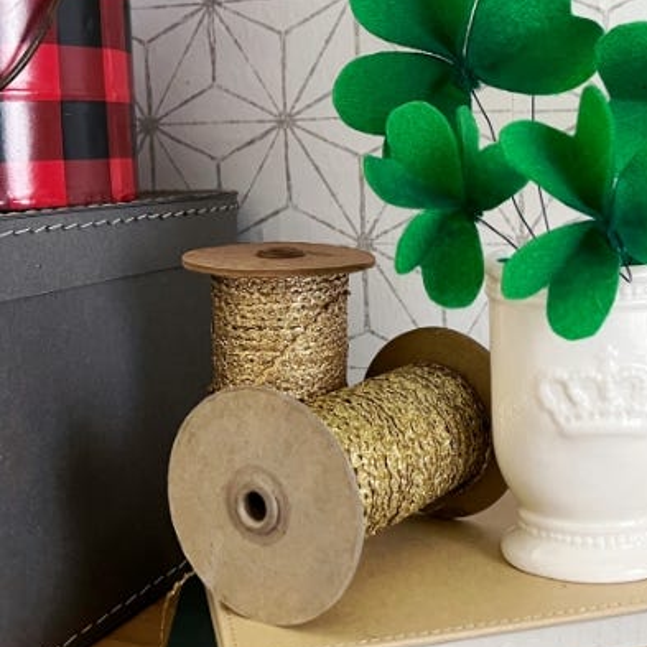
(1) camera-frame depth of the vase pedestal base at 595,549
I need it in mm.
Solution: 572
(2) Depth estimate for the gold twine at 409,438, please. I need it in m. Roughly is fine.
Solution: 0.58
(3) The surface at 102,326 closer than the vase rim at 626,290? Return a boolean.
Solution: false
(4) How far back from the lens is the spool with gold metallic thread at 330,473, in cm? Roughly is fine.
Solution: 54
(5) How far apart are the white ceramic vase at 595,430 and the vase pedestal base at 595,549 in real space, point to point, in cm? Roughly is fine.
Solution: 4
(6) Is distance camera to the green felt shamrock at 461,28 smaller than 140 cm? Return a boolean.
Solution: true
